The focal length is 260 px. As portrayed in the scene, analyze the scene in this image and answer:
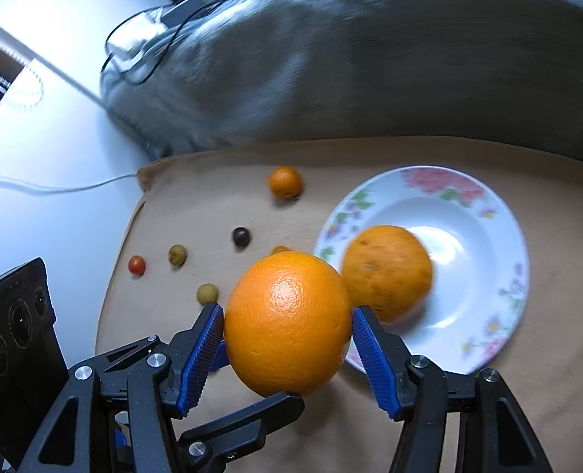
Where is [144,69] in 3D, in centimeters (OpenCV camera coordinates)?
(-17.0, -19.8, 22.4)

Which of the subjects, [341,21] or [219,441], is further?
[341,21]

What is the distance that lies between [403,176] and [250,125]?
0.572 ft

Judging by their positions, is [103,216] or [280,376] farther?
[103,216]

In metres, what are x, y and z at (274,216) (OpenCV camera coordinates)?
(-0.019, -0.023, 0.298)

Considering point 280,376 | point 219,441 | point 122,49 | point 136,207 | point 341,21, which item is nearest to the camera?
point 219,441

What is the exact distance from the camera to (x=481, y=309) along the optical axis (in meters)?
0.155

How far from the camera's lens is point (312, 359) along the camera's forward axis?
0.332 ft

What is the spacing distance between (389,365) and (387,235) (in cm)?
10.9

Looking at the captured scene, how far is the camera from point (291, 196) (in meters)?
0.286

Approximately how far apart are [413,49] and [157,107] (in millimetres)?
345

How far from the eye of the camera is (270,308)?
0.346ft

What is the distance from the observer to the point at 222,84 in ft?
0.775

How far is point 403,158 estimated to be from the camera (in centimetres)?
24.0

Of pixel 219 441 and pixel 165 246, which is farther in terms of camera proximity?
pixel 165 246

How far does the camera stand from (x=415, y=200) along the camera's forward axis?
21.1 centimetres

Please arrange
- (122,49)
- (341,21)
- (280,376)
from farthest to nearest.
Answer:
(122,49), (341,21), (280,376)

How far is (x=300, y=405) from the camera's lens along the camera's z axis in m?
0.096

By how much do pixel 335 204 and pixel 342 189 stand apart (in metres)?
0.018

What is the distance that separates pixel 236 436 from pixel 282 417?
22 mm

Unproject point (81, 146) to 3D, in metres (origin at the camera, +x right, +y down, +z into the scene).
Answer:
(-0.371, -0.163, 0.332)

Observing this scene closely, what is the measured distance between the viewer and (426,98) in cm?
17.9

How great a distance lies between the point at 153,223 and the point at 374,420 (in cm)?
44.0
